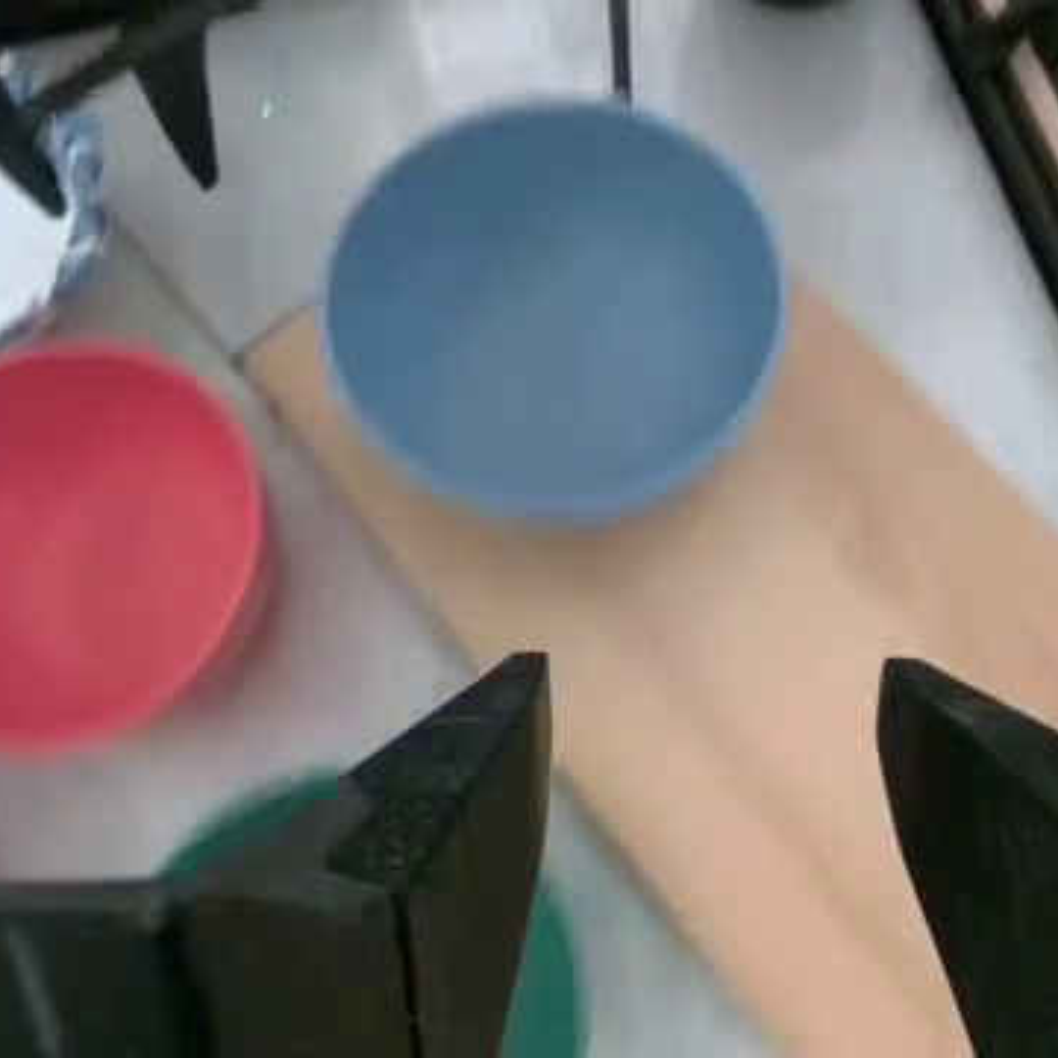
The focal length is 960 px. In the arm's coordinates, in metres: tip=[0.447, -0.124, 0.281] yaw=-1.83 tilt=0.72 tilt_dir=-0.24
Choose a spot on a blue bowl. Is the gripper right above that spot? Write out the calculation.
Blue bowl: at (553, 310)
Going straight down, the gripper lands at: (668, 826)
Error right in the picture ≈ -0.043 m
Error up in the picture ≈ 0.184 m
Picture right, in the arm's axes = (cos(yaw), sin(yaw)) = (cos(-1.83), sin(-1.83)) = (-0.256, -0.967)
Picture up, in the arm's axes = (-sin(yaw), cos(yaw)) = (0.967, -0.256)
Move = error right × picture right + error up × picture up = -0.043 × (-0.256, -0.967) + 0.184 × (0.967, -0.256) = (0.189, -0.006) m
Goal = tip + move = (0.447, -0.124) + (0.189, -0.006) = (0.636, -0.130) m
Distance to move = √(0.189² + (-0.006)²) = 0.189 m
Lined up (within 0.02 m)? 0.189 ≥ 0.02, so no
